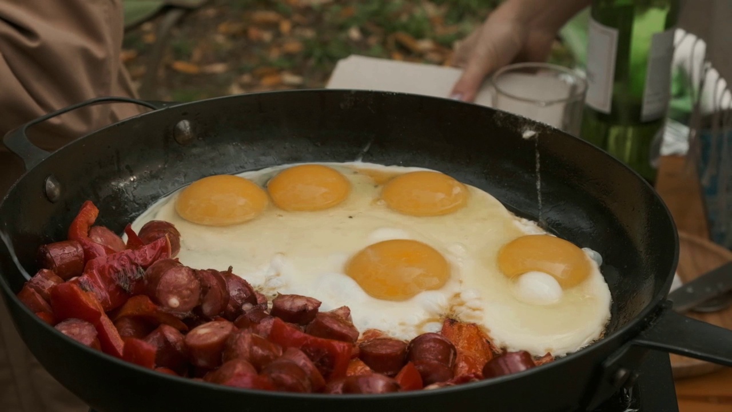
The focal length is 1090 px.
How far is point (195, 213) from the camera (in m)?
0.552
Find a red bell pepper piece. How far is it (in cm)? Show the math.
Location: (120, 273)
Opposite edges: (85, 289), (170, 244)
Span in pixels = √((170 − 85)² + (289 − 244)²) = 96 px
Real span ≈ 4.0 cm
Distance = focal length × real span ÷ span in pixels = 1090 × 4.0 ÷ 96 = 45.4 cm
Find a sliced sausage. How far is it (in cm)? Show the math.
Location: (250, 349)
Opposite edges: (226, 344), (281, 354)
Span in pixels = √((281 − 226)² + (354 − 344)²) = 56 px
Real span ≈ 2.1 cm
Distance = focal length × real span ÷ span in pixels = 1090 × 2.1 ÷ 56 = 40.9 cm
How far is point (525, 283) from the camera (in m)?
0.512
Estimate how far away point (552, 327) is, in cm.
49.2
